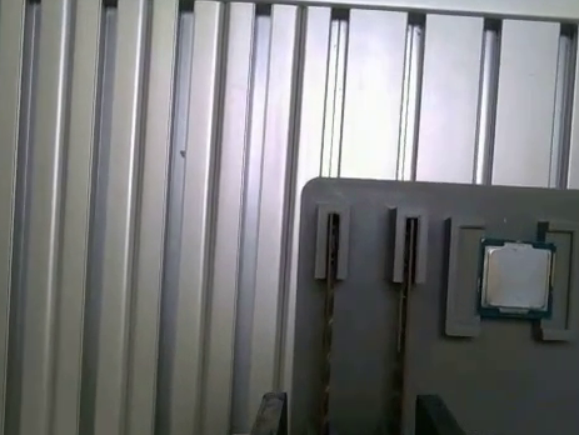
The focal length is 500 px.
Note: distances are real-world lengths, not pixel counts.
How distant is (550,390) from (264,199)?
17.5 cm

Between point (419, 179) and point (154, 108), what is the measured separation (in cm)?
14.1

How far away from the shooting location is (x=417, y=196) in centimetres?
24.4

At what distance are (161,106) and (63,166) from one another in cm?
6.1

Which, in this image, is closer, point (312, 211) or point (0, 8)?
point (312, 211)

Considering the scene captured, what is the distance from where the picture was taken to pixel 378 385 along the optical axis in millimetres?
241

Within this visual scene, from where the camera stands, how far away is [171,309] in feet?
0.85

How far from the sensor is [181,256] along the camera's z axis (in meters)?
0.26

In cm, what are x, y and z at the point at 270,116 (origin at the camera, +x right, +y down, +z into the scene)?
(-0.9, -5.1, 25.9)

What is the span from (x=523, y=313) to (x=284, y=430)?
14.9 centimetres

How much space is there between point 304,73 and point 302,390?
0.532ft

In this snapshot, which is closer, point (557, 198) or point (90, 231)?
point (557, 198)

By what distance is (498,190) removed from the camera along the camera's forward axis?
242 mm

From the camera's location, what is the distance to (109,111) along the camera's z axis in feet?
0.88

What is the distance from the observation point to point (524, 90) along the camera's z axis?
0.823 ft

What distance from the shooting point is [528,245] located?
229mm

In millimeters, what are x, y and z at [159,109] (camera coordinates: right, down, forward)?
(-67, -55, 263)

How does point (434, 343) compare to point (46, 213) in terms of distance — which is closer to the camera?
point (434, 343)

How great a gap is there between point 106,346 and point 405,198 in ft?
0.56

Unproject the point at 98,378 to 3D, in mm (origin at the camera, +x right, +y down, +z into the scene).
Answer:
(-100, 84, 258)

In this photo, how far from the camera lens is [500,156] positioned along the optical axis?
9.81 inches
